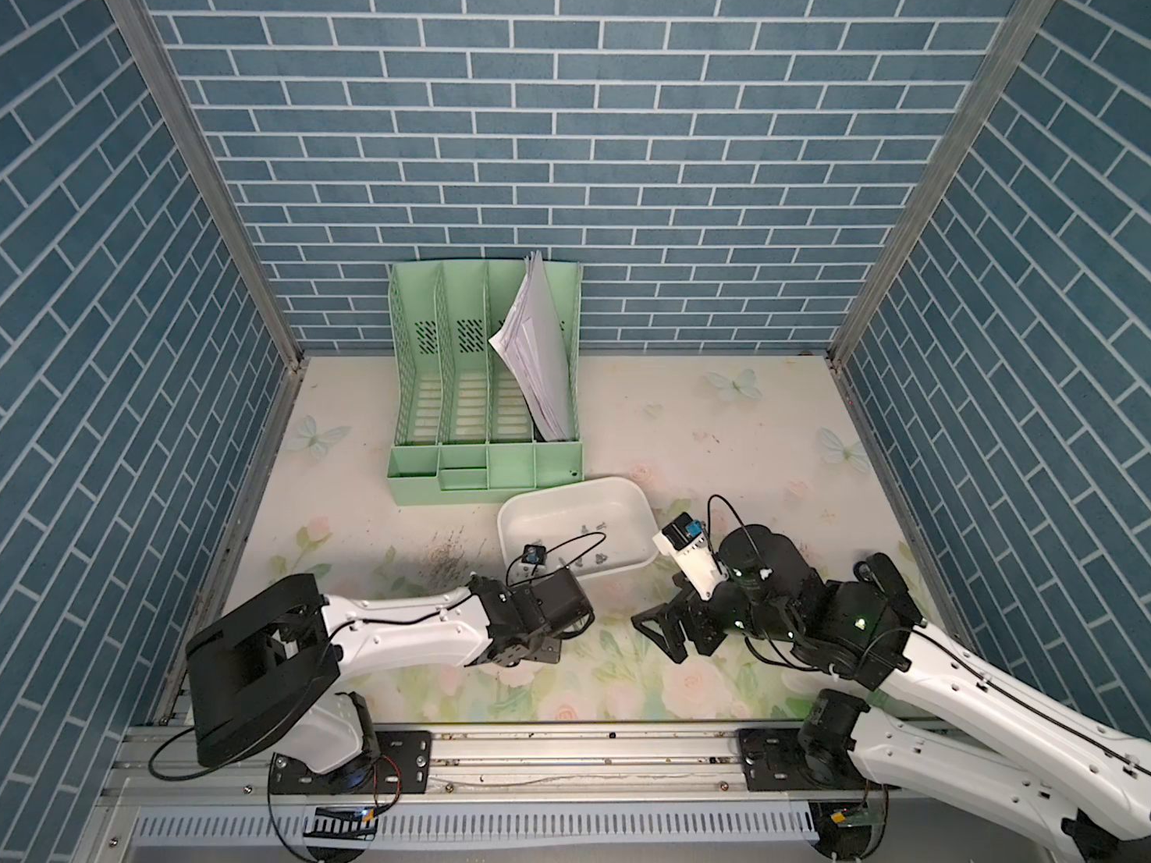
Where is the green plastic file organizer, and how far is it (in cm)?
(462, 427), 110.4 cm
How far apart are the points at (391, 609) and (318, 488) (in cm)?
56.0
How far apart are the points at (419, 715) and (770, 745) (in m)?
0.474
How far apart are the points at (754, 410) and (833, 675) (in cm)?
69.8
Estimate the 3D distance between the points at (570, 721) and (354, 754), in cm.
29.9
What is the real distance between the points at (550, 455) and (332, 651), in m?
0.603
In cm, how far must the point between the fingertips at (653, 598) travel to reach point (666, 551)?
10.4
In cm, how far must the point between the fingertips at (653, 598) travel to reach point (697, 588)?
10.6
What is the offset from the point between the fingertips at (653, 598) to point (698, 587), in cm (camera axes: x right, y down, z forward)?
3.4, -4.2, -9.2
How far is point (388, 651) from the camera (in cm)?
48.7
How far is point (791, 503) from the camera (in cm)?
102.1
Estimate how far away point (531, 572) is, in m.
0.779
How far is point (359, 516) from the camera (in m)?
0.984
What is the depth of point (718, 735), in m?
0.788
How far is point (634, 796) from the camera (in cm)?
73.7
